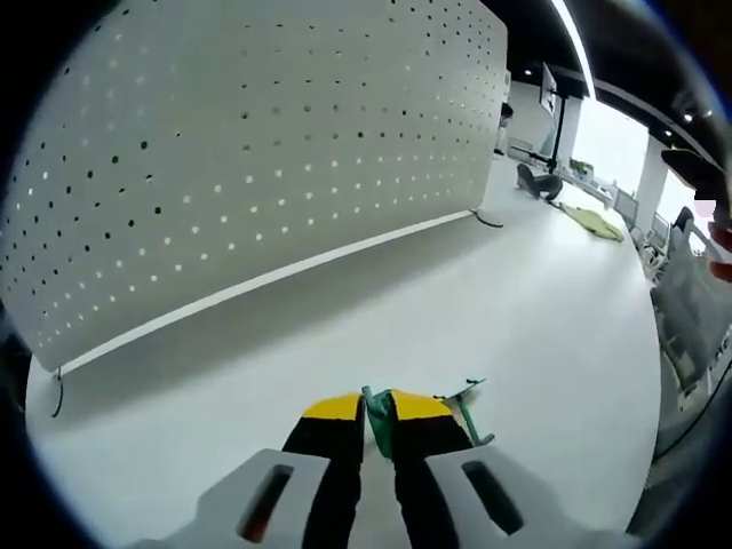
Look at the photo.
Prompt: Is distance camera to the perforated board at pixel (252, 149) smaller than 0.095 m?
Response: No.

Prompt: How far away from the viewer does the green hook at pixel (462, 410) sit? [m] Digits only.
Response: 0.128

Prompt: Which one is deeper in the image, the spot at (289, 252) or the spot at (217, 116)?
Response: spot at (289, 252)

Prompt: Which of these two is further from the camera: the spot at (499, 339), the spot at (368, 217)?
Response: spot at (368, 217)

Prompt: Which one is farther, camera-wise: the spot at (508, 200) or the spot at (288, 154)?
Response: spot at (508, 200)

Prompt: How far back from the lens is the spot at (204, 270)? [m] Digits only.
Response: 0.170

